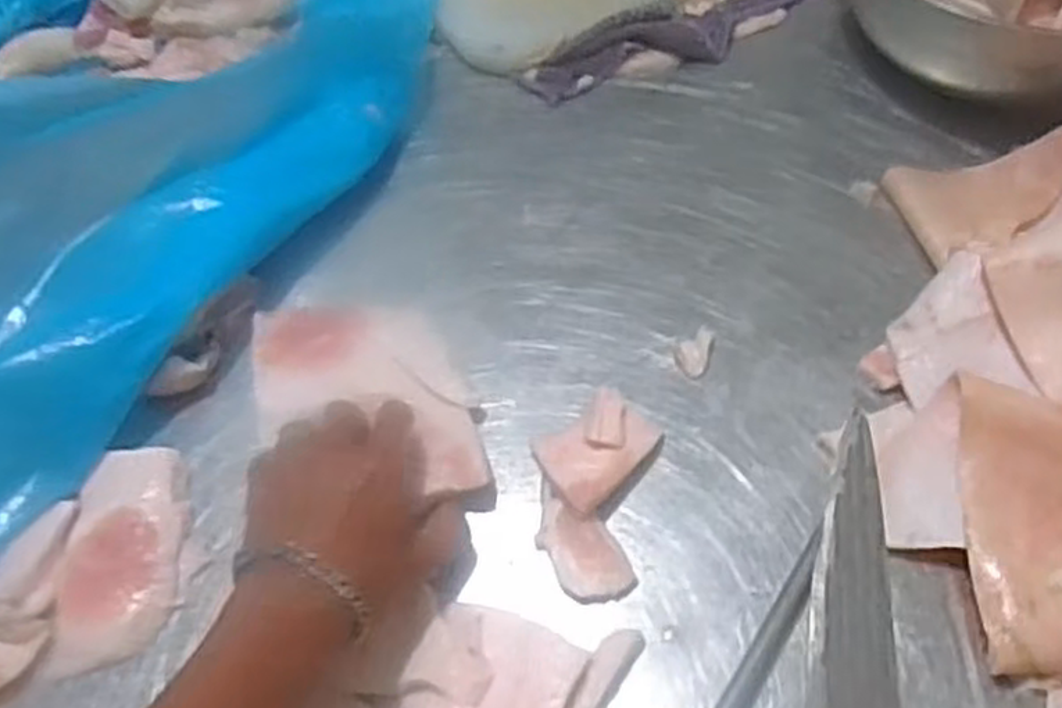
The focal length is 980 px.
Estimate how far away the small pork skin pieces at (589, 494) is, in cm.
56.3
